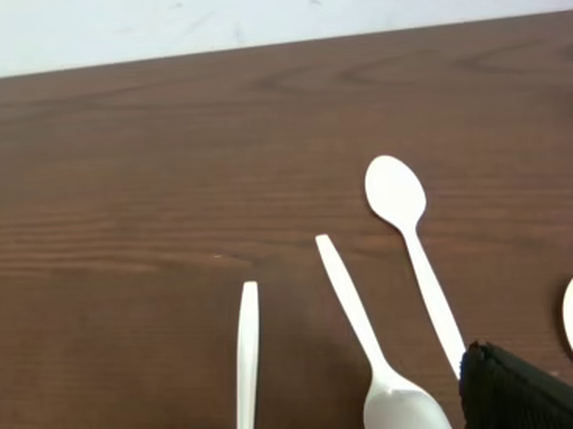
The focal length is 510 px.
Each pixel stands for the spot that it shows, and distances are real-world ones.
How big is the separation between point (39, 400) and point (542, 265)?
0.293 m

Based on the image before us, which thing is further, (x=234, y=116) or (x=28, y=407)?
(x=234, y=116)

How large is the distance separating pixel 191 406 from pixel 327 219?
156mm

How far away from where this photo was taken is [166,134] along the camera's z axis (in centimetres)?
45.4

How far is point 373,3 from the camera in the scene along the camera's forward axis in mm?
551

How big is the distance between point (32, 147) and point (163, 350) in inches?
11.26

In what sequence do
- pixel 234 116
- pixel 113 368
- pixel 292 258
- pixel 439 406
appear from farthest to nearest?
pixel 234 116 > pixel 292 258 > pixel 113 368 > pixel 439 406

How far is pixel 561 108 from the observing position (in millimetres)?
438

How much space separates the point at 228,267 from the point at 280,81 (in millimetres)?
253

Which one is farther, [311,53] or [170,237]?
[311,53]

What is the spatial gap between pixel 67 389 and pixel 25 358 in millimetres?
39

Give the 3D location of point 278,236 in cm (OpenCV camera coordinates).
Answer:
(-0.6, 1.5, 34.7)

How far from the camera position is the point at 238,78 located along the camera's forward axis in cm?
52.5

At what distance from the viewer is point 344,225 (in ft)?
1.152

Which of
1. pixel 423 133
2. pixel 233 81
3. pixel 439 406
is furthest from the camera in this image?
pixel 233 81

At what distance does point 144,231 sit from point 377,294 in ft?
0.545

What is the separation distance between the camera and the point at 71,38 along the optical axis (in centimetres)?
55.0

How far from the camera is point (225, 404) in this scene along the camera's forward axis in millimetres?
257

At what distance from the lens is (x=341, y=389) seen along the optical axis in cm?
26.2

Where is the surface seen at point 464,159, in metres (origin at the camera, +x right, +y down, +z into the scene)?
(0.130, -0.041, 0.395)

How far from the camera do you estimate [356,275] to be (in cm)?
31.7

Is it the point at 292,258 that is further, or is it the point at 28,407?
the point at 292,258

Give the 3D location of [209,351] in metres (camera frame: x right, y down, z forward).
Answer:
(-0.043, 0.076, 0.281)
